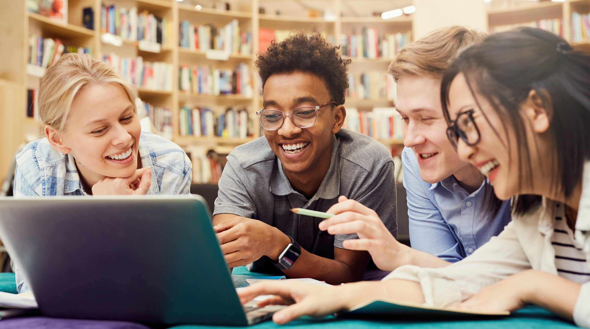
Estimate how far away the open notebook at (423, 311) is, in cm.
66.2
